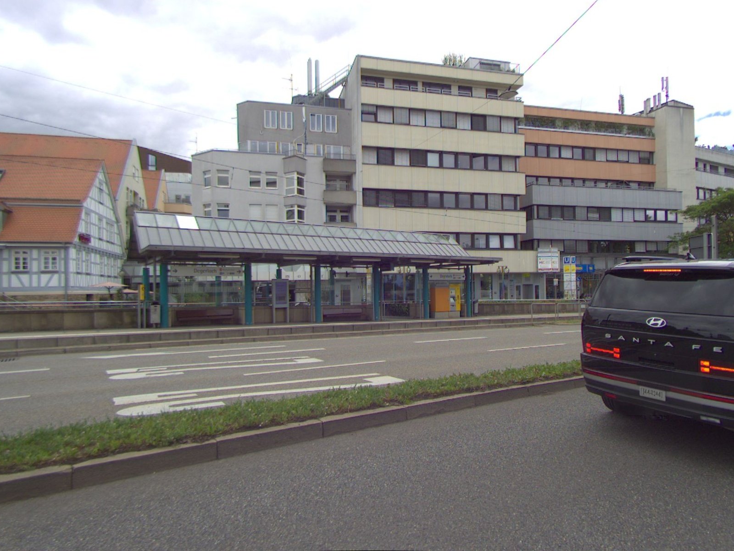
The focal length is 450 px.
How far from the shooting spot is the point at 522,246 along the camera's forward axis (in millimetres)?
54281

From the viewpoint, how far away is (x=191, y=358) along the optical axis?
10.3 meters

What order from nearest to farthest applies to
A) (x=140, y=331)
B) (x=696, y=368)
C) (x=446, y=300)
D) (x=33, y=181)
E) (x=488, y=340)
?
(x=696, y=368)
(x=488, y=340)
(x=140, y=331)
(x=446, y=300)
(x=33, y=181)

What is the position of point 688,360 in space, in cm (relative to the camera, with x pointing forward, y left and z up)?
(358, -258, -65)

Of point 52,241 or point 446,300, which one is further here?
point 52,241

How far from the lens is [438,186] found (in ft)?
144

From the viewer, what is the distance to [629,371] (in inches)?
158

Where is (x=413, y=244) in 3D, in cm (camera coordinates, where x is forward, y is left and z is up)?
(2748, -285, 183)

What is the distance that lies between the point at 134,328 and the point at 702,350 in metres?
18.5

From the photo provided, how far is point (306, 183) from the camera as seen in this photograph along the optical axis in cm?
4181

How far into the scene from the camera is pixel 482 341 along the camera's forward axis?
12729mm

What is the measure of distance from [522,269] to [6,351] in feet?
139

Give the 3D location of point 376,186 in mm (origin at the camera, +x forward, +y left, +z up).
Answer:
(42328, -905, 7964)

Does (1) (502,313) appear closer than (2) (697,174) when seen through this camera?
Yes

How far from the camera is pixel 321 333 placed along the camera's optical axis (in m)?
15.8

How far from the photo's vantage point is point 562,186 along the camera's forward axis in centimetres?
5229

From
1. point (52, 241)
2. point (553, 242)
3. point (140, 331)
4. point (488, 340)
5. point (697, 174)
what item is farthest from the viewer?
point (697, 174)

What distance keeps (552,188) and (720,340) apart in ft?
174

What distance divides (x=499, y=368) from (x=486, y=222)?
127 feet

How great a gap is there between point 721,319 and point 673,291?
240 cm

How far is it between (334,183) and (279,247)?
26798 millimetres

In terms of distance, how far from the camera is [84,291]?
32.8 meters

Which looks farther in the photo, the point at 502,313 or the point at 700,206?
the point at 700,206
